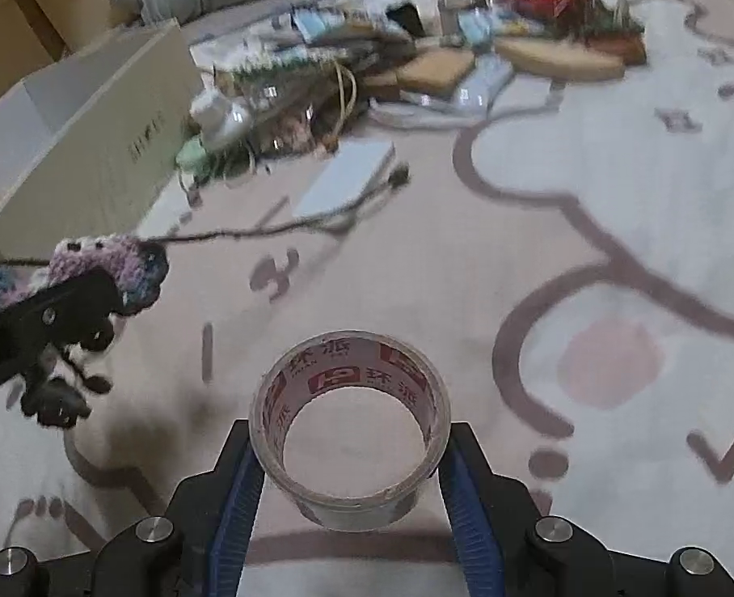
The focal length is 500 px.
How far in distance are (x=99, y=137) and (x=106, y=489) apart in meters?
0.259

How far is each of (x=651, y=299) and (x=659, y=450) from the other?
69mm

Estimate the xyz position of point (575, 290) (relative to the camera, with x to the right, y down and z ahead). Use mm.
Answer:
(93, -4, 209)

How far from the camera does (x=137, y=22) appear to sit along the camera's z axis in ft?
3.117

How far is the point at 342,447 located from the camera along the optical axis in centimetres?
19.7

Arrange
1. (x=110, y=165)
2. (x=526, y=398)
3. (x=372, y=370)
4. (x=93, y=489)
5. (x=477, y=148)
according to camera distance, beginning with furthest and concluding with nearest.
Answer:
1. (x=110, y=165)
2. (x=477, y=148)
3. (x=93, y=489)
4. (x=526, y=398)
5. (x=372, y=370)

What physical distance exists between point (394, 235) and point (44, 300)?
17.8 cm

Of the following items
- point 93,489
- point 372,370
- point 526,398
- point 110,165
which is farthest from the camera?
point 110,165

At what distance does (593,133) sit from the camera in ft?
0.889

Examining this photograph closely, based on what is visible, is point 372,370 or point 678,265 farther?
point 678,265

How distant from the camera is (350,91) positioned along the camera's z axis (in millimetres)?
345

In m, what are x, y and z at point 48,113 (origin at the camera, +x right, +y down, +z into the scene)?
(-0.409, -0.241, 0.517)

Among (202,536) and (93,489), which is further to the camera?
(93,489)

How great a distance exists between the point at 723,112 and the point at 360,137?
0.256m

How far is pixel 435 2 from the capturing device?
1.421 feet

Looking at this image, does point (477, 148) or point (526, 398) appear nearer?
point (526, 398)

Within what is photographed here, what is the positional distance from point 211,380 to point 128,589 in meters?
0.193

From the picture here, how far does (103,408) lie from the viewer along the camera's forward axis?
25.4 cm

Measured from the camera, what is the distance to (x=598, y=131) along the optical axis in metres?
0.270

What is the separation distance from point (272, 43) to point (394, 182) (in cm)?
18.6

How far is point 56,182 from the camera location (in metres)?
0.291

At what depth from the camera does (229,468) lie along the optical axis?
94 millimetres

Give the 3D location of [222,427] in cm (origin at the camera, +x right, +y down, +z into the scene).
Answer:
(-6.8, 6.1, 22.3)
